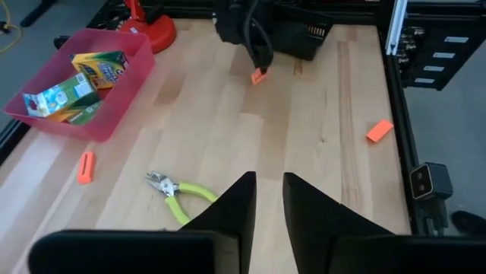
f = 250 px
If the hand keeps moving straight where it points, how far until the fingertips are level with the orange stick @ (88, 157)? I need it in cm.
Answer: That'd be 31.0 cm.
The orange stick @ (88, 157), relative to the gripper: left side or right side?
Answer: It's left for the orange stick @ (88, 157).
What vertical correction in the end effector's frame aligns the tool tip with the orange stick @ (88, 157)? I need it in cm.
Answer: It's 12.7 cm down in the gripper's frame.
